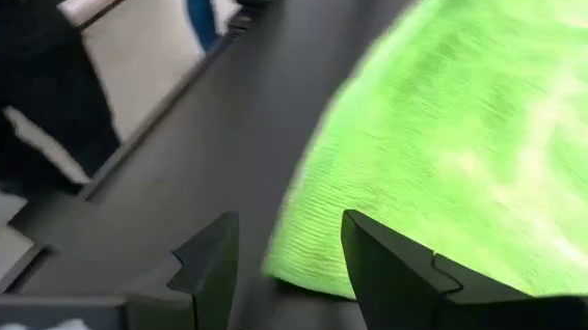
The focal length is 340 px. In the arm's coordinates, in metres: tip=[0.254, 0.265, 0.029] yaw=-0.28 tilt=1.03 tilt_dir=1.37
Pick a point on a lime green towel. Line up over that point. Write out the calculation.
Lime green towel: pixel (448, 150)
Going straight down, the gripper lands at: (293, 261)
Offset right in the picture: about 0.079 m
Offset up in the picture: about 0.055 m
Picture right, in the arm's axes = (cos(yaw), sin(yaw)) = (cos(-0.28), sin(-0.28)) = (0.961, -0.276)
Picture up, in the arm's axes = (-sin(yaw), cos(yaw)) = (0.276, 0.961)
Move = offset right * picture right + offset up * picture up = 0.079 * (0.961, -0.276) + 0.055 * (0.276, 0.961) = (0.091, 0.031) m
Goal = tip + move = (0.254, 0.265) + (0.091, 0.031) = (0.345, 0.296) m
Distance to move = sqrt(0.091^2 + 0.031^2) = 0.096 m
Lined up before moving (within 0.02 m)? 0.096 >= 0.02, so no
